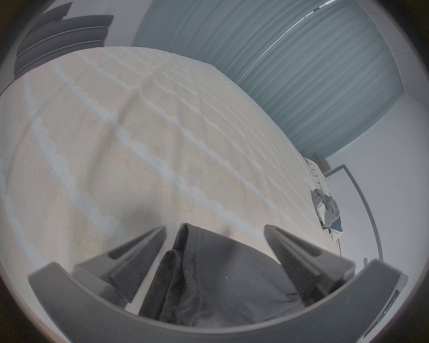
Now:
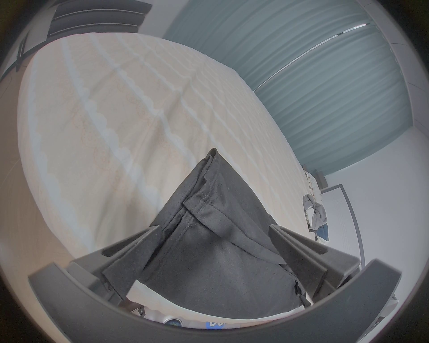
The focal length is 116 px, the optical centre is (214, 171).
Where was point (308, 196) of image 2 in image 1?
[316, 191]
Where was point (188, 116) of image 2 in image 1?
[129, 162]
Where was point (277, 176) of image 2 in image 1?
[284, 188]
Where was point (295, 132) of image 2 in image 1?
[288, 119]
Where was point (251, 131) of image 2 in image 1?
[243, 138]
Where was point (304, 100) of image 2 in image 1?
[292, 83]
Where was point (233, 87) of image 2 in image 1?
[212, 83]
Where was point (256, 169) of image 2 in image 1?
[258, 199]
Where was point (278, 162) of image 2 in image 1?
[281, 166]
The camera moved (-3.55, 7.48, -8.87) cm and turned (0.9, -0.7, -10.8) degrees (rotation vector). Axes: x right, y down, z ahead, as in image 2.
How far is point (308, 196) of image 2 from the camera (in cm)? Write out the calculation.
In image 1: (316, 191)
Lens distortion: too large to triangulate
Depth: about 62.2 cm
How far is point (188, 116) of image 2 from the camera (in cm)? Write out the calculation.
In image 1: (129, 162)
Lens distortion: too large to triangulate
Depth: about 19.3 cm
